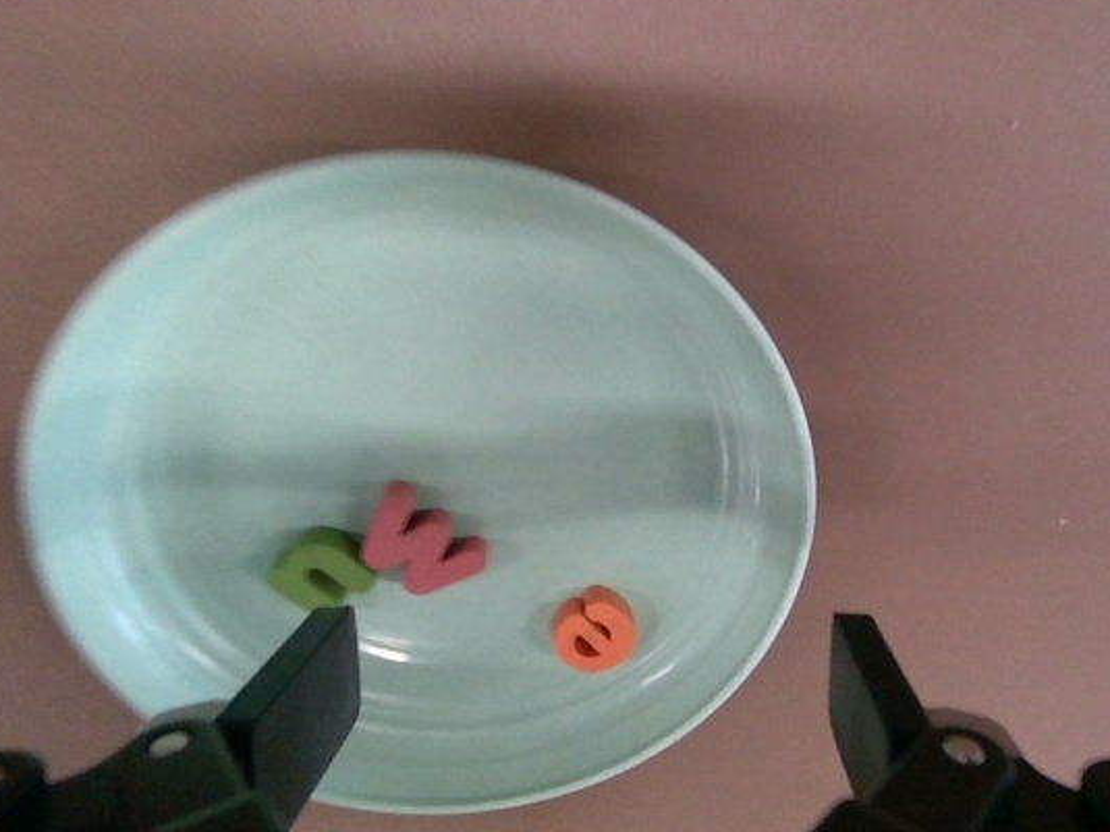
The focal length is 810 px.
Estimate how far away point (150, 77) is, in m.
0.189
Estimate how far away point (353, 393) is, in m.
0.219
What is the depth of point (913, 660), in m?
0.277
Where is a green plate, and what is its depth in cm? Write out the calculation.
Pixel: (465, 335)
Edge pixels: (78, 310), (767, 647)
Span in pixels = sqrt((767 - 78)^2 + (647 - 310)^2) = 767 px
True span: about 19.8 cm
Depth = focal length * true span / span in pixels = 810 * 19.8 / 767 = 20.9 cm
